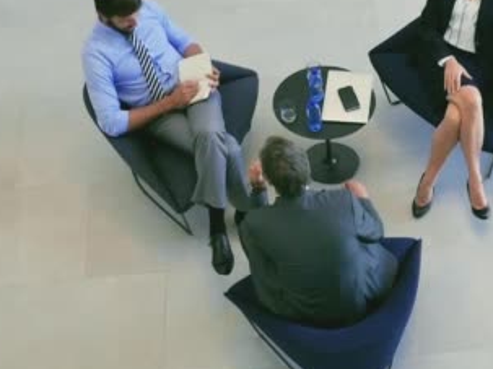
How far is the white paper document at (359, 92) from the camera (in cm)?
380.9
